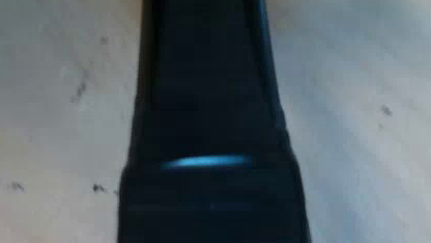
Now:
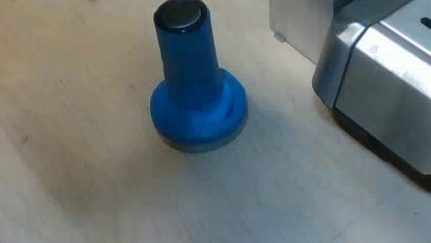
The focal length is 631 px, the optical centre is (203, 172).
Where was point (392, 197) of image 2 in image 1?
out of view
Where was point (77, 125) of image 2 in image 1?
out of view
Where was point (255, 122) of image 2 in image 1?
out of view
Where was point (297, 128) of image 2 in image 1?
out of view
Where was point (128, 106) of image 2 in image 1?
out of view
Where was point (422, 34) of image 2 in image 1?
out of view
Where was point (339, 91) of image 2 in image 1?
out of view
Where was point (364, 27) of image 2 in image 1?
out of view
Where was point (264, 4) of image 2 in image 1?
out of view
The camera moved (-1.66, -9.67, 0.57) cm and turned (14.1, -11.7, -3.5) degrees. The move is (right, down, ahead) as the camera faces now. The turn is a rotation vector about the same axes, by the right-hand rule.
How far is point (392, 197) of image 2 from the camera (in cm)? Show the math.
In image 1: out of view, so can't triangulate
Depth by eye ≈ 29.5 cm
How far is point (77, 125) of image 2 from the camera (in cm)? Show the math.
In image 1: out of view, so can't triangulate
Depth by eye ≈ 34.3 cm
